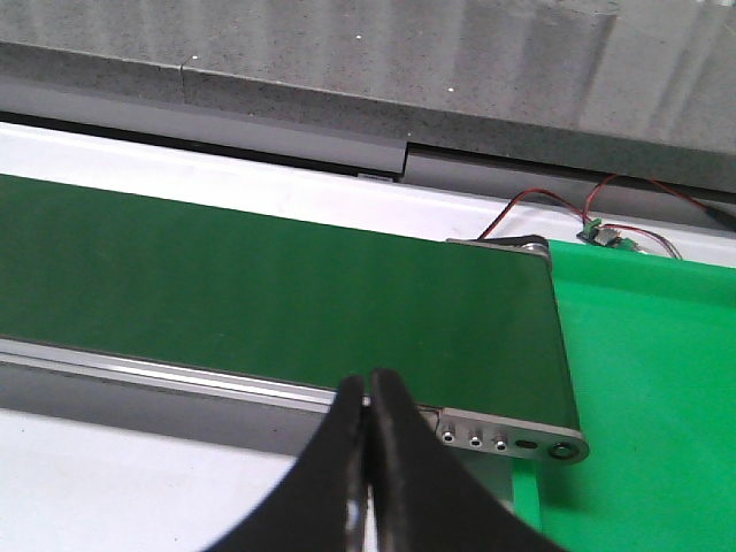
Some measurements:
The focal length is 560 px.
What's the range from the camera to point (565, 220) in metres? It's 0.538m away.
How far is point (55, 376) from me, looking through this camera in metres? I'd estimate 0.349m.
From the camera, how far is point (436, 300) in metres? About 0.366m from the camera.
how far past point (93, 461) is point (16, 163), depth-wise
Report lengths in metres. Just about 0.204m.
From the camera's point of view, is point (90, 449) or point (81, 54) farther away? Point (81, 54) is farther.
I want to know how far point (90, 449) is from point (55, 376). Report lengths in metres. Looks like 0.051m.
